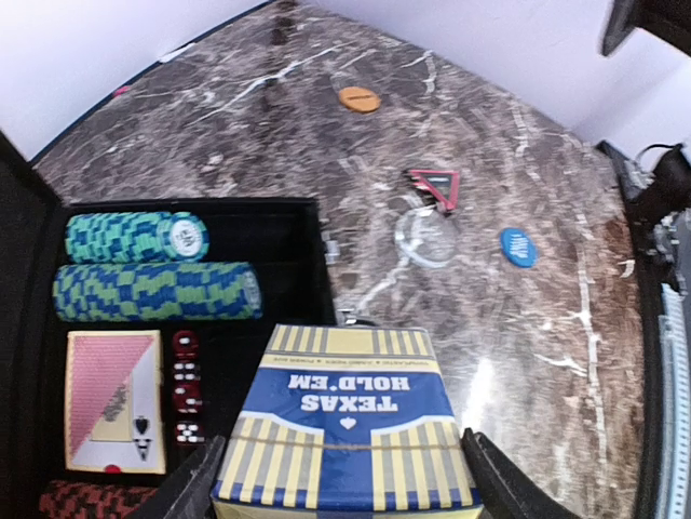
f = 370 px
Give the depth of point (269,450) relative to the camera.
about 8.7 centimeters
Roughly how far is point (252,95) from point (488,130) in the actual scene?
about 32.5 centimeters
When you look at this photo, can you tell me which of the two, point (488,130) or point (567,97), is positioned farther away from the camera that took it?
point (567,97)
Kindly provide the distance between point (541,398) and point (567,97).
about 60.6 centimeters
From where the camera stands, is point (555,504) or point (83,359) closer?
point (555,504)
